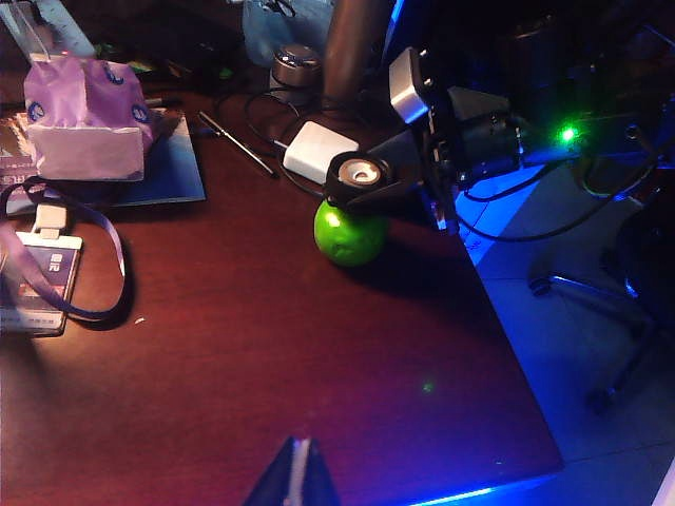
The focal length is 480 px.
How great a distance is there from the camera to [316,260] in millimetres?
537

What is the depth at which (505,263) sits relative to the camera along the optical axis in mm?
1750

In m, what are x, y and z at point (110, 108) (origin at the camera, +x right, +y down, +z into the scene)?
(-0.243, -0.151, 0.496)

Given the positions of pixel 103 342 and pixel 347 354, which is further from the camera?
pixel 347 354

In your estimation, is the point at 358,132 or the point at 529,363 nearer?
the point at 358,132

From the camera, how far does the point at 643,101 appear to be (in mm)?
365

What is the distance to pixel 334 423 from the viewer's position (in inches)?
16.87

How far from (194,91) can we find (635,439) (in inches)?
59.76

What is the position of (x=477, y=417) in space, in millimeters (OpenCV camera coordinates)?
(126, 159, 465)

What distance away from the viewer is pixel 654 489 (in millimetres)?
1336

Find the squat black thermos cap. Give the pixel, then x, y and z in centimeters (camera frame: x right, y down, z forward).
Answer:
[296, 65], at (-6.8, -25.9, 65.9)

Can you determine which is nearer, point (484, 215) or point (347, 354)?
point (347, 354)

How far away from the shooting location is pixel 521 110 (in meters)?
0.403

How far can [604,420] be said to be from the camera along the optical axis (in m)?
1.435

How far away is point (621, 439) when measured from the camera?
1.410m

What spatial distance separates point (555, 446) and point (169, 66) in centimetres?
64.8

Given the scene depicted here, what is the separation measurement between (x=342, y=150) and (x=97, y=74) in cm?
28.7

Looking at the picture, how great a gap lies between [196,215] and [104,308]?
14.3cm

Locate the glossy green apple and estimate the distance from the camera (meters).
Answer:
(350, 235), 0.491 meters
